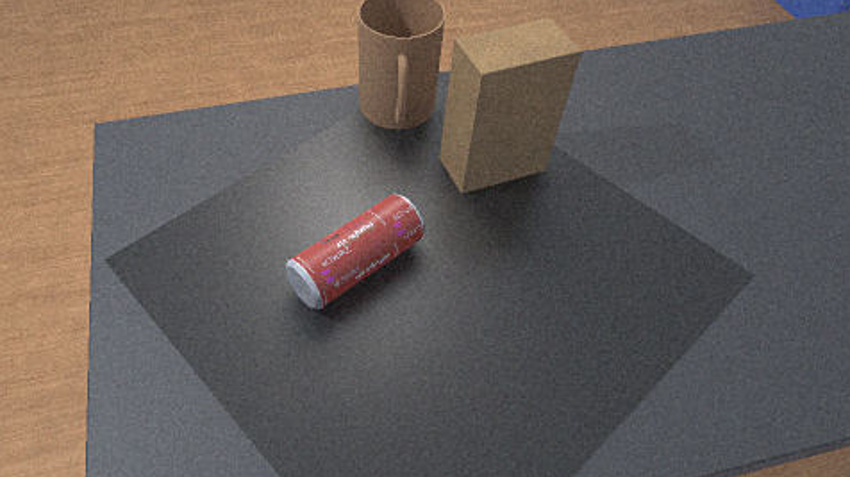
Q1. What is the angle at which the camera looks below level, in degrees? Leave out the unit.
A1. 51

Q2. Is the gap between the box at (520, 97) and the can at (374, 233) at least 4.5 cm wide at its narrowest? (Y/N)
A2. Y

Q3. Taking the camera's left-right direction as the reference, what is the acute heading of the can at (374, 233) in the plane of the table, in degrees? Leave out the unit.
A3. 43

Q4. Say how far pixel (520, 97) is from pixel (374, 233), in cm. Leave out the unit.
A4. 19.2

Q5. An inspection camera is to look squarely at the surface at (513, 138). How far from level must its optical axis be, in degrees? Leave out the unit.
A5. 0

